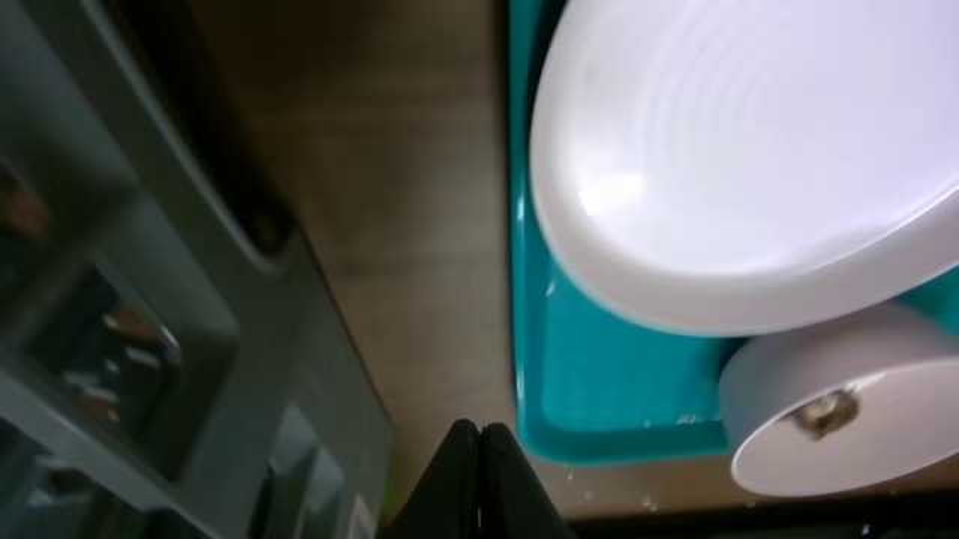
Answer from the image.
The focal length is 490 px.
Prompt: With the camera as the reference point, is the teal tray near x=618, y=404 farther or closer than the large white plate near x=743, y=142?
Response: farther

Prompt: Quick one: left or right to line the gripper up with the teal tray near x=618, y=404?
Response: right

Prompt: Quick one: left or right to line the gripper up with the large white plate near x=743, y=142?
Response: right

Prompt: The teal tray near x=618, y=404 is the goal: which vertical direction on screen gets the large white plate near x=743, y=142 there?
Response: down

